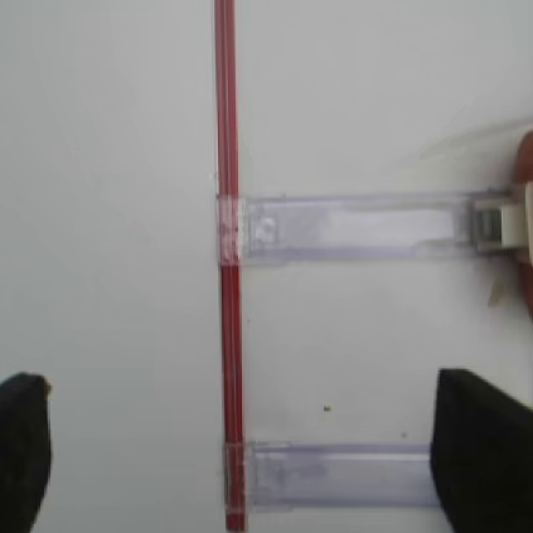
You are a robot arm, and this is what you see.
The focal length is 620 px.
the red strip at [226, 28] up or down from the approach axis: up
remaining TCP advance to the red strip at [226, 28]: 0.247 metres
